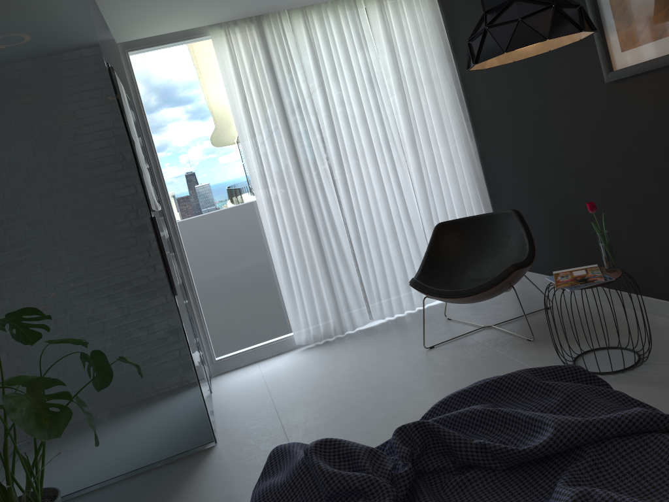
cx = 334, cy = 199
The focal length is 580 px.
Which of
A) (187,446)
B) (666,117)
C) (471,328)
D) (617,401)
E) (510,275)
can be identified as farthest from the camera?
(471,328)

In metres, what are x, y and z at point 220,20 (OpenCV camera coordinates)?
(-0.81, -1.27, 4.09)

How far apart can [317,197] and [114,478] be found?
226 cm

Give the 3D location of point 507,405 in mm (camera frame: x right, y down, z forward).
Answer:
(437, 519, 1454)

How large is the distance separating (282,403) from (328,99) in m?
2.19

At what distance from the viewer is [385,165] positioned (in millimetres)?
4514

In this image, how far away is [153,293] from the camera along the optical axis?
303 centimetres

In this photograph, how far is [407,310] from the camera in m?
4.59

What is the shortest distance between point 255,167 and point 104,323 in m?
1.72

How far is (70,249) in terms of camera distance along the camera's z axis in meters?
2.94

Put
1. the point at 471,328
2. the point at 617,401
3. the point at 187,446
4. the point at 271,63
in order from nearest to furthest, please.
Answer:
the point at 617,401 < the point at 187,446 < the point at 471,328 < the point at 271,63

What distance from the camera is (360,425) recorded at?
288 centimetres

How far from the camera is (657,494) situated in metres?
1.08

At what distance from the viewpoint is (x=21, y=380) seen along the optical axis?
8.62ft

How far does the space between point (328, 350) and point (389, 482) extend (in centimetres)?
294

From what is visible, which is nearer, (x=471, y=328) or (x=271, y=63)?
(x=471, y=328)

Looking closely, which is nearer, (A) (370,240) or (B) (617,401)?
(B) (617,401)

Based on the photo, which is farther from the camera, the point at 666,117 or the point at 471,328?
the point at 471,328

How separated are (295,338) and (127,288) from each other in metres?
1.67

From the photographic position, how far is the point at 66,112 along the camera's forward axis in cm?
293

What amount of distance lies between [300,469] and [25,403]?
116 centimetres

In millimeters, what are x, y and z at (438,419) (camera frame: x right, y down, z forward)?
(260, 552, 1449)

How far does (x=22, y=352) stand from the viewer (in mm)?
2883
